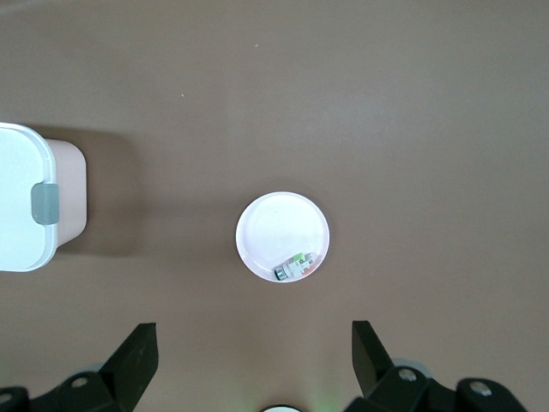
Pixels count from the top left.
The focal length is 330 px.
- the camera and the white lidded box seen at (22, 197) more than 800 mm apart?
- No.
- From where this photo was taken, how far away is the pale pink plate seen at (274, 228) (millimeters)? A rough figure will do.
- About 667 mm.
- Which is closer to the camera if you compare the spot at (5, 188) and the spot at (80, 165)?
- The spot at (5, 188).
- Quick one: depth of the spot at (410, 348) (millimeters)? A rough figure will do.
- About 710 mm.
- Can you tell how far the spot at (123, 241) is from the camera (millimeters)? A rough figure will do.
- About 685 mm.
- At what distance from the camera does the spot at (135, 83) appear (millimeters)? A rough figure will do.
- About 630 mm.
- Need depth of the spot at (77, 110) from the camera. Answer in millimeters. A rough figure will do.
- About 641 mm.
